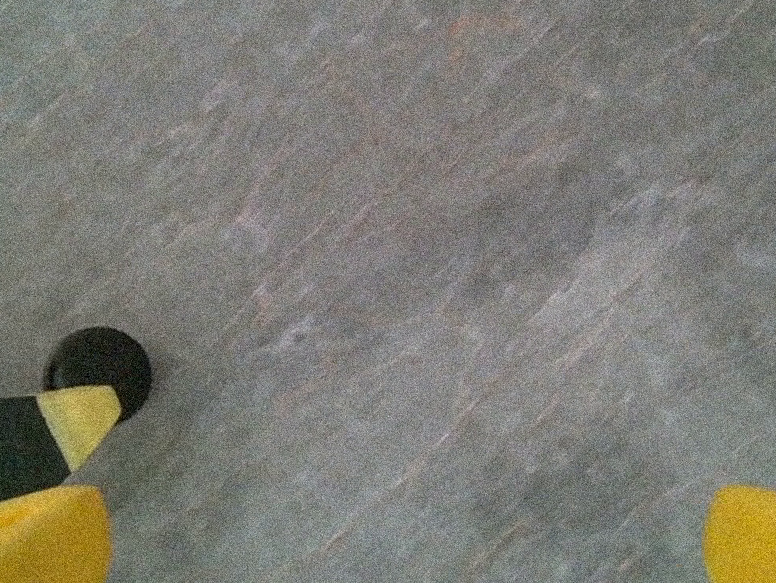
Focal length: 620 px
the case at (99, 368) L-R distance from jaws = Left by 0.15 m
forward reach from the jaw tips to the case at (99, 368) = 0.18 m
